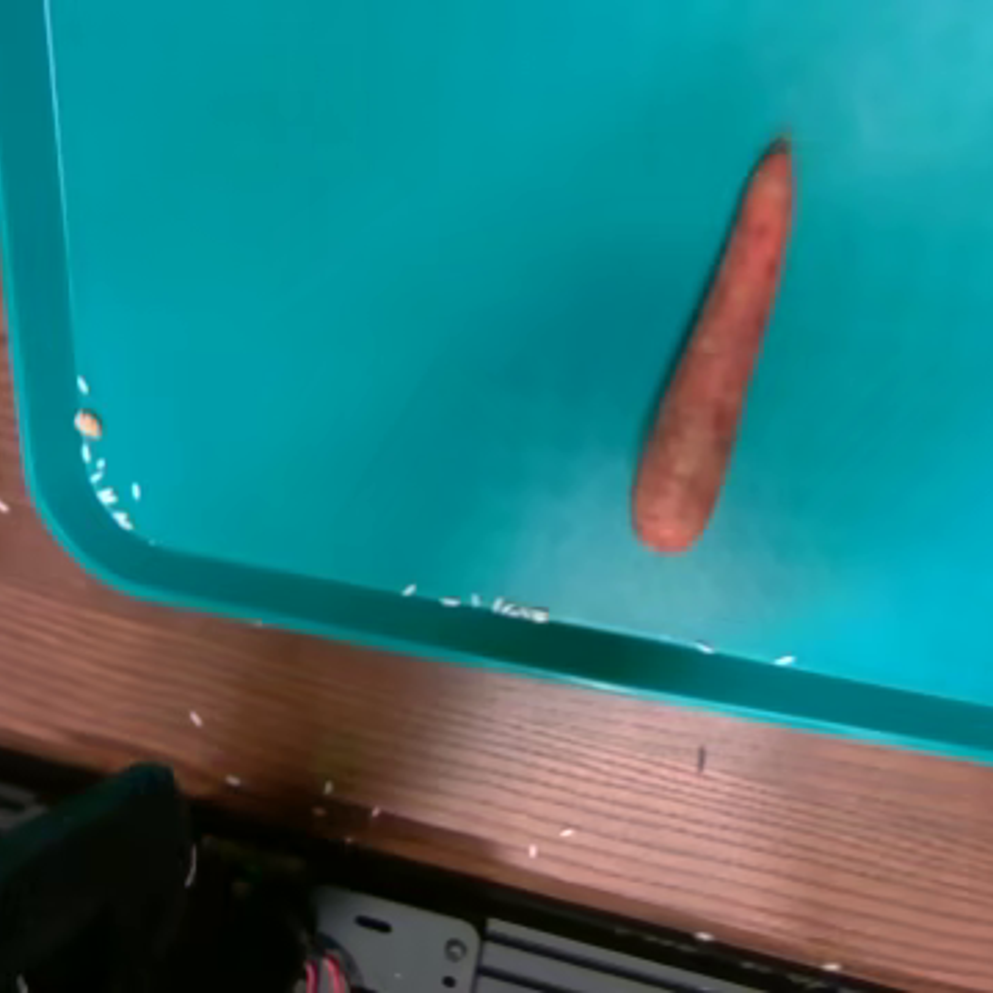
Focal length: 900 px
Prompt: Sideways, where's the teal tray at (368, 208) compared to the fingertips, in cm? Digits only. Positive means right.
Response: -8.1

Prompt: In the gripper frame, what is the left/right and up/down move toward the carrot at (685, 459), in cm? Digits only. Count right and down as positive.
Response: 2.0, 3.8

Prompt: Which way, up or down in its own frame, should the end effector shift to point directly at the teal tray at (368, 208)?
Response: up

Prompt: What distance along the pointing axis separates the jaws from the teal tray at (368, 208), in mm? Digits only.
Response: 229

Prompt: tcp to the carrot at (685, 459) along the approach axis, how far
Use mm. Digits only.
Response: 181

